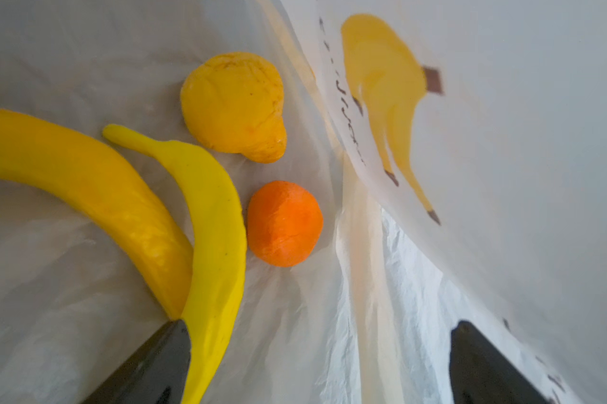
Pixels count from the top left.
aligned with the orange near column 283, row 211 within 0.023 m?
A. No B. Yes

A. No

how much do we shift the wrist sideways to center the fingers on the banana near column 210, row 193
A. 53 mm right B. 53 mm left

B. 53 mm left

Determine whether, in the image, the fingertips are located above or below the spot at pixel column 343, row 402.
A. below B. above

B. above

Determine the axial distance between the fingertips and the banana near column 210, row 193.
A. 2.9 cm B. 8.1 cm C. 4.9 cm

B. 8.1 cm

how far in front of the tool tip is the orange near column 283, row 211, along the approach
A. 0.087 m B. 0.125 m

B. 0.125 m

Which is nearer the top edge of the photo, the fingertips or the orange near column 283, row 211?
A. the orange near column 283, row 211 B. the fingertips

A. the orange near column 283, row 211

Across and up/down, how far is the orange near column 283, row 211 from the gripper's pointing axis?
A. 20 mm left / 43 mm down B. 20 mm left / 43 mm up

A. 20 mm left / 43 mm down

